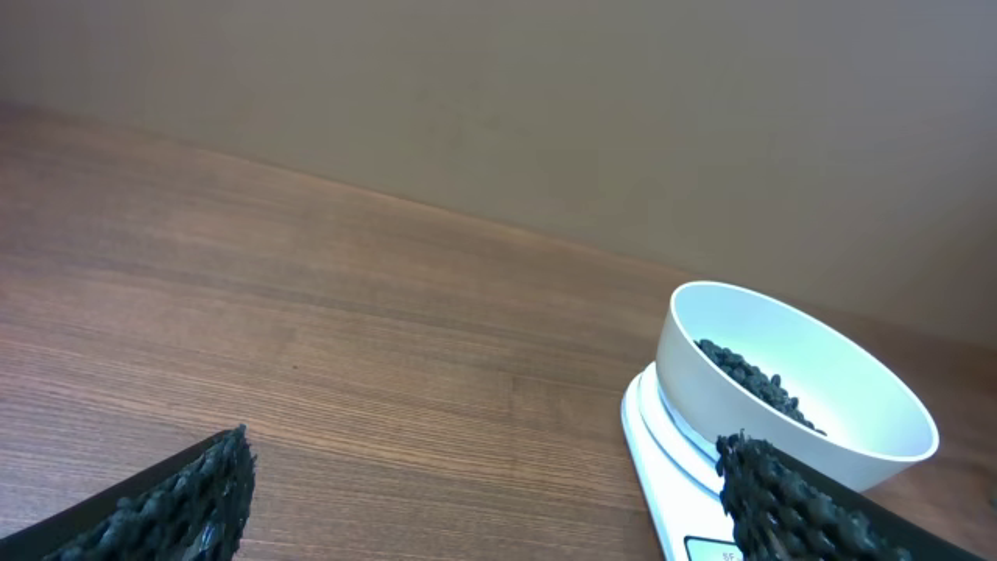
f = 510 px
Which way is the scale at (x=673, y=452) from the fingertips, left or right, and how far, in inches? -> 4.3 inches to the right
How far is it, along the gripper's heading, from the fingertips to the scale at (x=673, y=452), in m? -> Approx. 0.168 metres
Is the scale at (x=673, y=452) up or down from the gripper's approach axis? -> Down
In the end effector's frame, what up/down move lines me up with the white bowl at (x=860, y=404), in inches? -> 6.3 inches down
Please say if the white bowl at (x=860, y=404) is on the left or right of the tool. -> Right
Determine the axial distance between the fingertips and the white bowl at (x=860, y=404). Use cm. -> Approx. 20.9 centimetres
